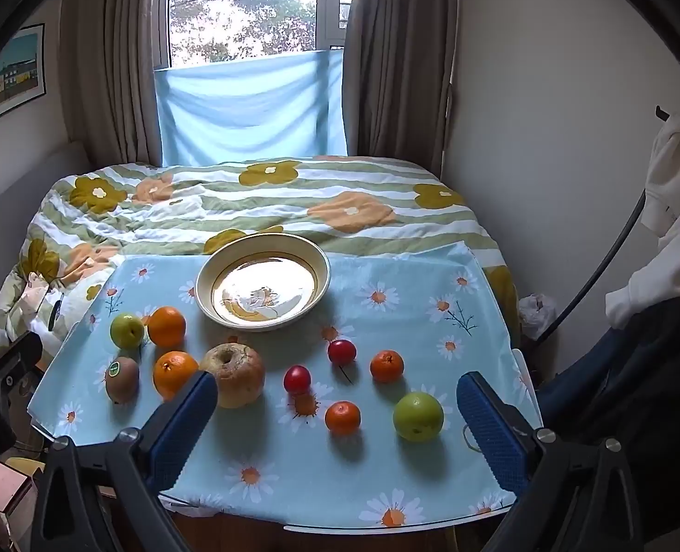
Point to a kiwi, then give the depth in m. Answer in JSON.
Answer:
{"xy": [122, 379], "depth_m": 0.252}

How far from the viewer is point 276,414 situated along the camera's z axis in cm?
27.6

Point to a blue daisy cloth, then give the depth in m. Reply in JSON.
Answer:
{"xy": [335, 478], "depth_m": 0.226}

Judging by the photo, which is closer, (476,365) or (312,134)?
(476,365)

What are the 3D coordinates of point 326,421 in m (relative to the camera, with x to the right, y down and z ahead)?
(-0.014, 0.146, 0.258)

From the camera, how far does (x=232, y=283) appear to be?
41.3 centimetres

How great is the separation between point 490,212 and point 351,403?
1076 millimetres

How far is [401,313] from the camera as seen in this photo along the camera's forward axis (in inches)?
15.34

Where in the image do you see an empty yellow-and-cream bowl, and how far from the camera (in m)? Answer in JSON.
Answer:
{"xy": [263, 282], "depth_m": 0.418}

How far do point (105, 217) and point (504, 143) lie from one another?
1.649 m

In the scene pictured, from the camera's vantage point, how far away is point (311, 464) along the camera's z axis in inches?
9.26

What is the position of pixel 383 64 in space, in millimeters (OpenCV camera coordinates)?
(220, -1064, 1124)

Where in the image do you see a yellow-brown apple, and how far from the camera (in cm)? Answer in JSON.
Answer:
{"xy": [235, 374], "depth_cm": 24.7}

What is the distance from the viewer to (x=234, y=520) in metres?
0.181

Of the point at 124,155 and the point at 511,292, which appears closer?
the point at 511,292

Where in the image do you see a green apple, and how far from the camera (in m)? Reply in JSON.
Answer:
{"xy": [127, 331], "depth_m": 0.295}

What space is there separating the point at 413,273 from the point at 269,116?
1393mm

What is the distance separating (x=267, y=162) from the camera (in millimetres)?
1226

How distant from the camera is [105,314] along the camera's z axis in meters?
0.360

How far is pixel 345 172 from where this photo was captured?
1.167 meters

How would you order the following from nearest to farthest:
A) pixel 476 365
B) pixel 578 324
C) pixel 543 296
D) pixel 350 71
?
pixel 476 365 → pixel 578 324 → pixel 543 296 → pixel 350 71

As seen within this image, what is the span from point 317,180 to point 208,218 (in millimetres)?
451
